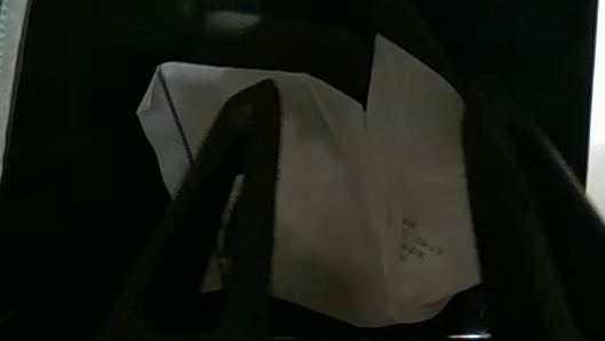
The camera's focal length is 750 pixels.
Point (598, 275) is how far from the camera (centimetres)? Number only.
9.3

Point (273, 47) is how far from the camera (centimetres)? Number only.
16.2

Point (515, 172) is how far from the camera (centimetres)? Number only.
10.9

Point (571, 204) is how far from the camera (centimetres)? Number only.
10.2

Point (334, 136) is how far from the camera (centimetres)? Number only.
15.8

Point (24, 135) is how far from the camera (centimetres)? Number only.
17.6

